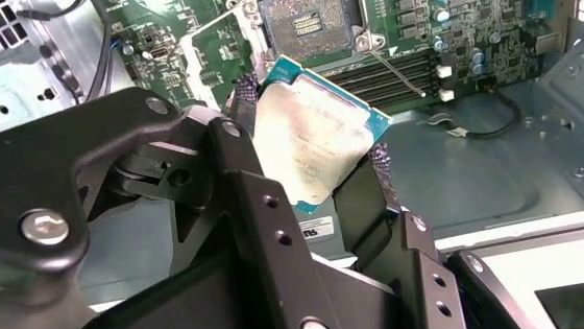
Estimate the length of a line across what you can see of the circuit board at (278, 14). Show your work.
Real size ≈ 30.5 cm
Endpoints: (111, 14), (542, 14)
Apparent size = 542 - 111 = 431 px
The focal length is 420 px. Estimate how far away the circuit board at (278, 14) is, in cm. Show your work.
Depth = focal length · real size / apparent size = 420 · 30.5 / 431 = 29.7 cm
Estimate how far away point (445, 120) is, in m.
0.32
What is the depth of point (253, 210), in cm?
8.0
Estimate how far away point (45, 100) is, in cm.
24.7
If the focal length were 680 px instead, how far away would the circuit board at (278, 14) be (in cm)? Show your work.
Depth = focal length · real size / apparent size = 680 · 30.5 / 431 = 48.1 cm
